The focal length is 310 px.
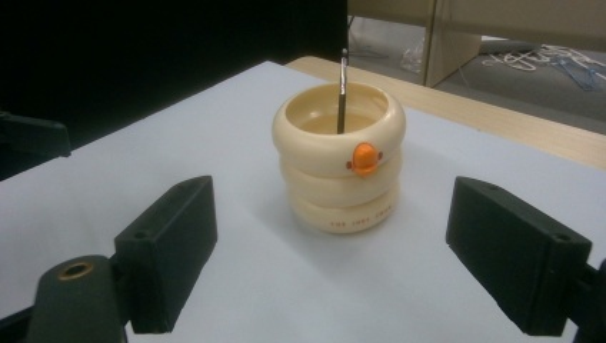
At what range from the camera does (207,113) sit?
46.6cm

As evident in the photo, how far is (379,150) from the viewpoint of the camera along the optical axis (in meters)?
0.209

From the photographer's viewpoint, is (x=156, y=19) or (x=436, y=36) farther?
(x=436, y=36)

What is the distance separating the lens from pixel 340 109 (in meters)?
0.265

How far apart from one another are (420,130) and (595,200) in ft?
0.550

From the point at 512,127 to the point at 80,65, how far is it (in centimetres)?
71.4

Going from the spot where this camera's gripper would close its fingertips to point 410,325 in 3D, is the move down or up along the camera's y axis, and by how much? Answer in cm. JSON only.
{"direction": "down", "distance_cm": 9.3}

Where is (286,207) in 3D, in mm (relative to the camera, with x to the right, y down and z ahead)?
(-15, 34, 299)

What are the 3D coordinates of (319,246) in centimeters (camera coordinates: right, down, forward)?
(1.5, 6.2, 26.0)

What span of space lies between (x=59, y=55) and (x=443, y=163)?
2.125 ft

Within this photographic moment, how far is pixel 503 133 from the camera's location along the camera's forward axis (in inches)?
14.80

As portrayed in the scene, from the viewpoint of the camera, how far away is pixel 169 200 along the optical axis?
70 millimetres

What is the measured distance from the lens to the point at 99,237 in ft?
0.988

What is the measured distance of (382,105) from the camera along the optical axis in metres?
0.246

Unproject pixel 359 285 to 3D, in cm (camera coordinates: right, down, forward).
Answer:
(4.3, 8.4, 23.0)

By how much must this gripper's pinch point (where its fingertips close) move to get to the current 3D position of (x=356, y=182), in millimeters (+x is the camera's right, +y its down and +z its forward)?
(30, -1, 111)

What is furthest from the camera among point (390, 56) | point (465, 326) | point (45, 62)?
point (390, 56)

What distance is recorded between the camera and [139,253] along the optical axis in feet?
0.184

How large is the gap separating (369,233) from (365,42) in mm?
2454

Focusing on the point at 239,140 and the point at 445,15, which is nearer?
the point at 239,140

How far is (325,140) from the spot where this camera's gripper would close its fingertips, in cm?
9.8

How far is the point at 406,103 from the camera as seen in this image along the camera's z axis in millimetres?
458

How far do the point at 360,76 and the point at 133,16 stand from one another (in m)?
0.472

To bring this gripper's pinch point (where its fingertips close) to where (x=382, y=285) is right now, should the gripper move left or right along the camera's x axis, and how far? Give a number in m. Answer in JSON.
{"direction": "right", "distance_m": 0.050}

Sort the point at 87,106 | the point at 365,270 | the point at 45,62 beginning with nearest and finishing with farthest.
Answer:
the point at 365,270
the point at 45,62
the point at 87,106

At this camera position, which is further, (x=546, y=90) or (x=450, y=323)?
(x=546, y=90)

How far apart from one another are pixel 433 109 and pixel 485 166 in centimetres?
15.5
